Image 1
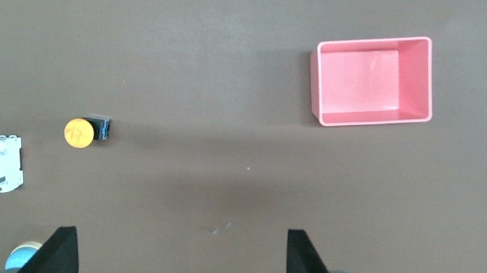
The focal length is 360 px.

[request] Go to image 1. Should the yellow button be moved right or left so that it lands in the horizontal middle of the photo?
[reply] right
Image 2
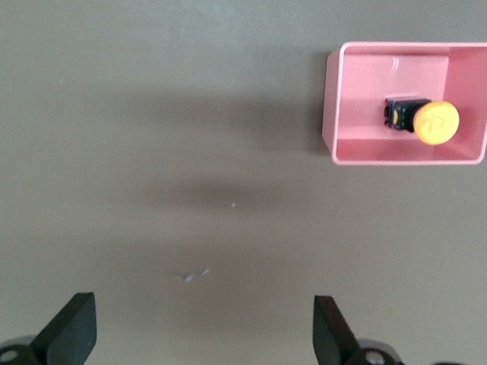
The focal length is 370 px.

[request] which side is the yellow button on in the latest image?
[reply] right
